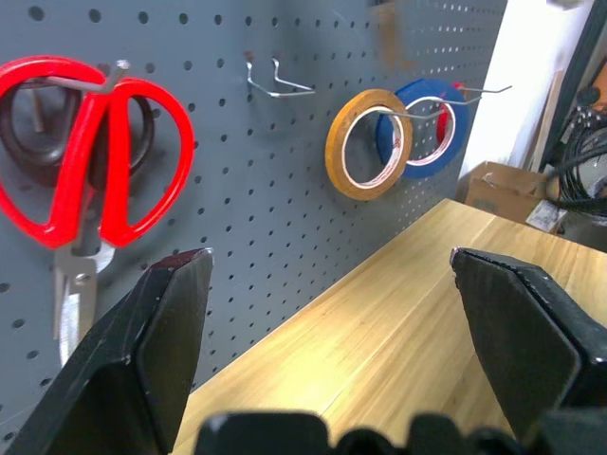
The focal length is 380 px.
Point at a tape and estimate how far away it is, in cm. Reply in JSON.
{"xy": [376, 100], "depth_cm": 33.5}
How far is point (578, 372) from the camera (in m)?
0.061
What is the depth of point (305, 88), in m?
0.296
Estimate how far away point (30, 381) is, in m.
0.221
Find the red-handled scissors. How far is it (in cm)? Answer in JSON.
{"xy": [55, 232], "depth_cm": 16.4}
